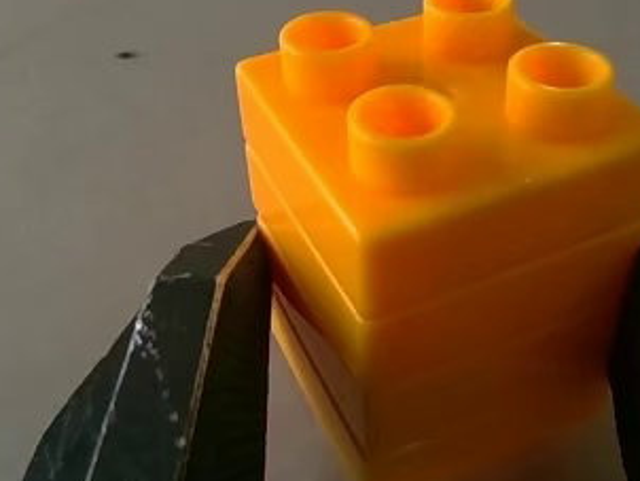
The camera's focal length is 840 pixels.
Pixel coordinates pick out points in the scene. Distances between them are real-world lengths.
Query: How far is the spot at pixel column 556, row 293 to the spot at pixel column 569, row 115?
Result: 18 mm
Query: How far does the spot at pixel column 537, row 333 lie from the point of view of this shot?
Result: 84 mm
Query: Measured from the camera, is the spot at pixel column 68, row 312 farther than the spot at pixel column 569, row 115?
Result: yes
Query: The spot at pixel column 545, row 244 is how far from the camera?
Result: 77 mm
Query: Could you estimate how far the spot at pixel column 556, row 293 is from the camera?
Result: 82 mm
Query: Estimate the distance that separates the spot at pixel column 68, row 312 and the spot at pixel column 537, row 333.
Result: 68 mm
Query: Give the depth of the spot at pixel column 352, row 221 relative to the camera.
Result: 71 mm
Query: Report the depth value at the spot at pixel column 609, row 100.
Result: 75 mm
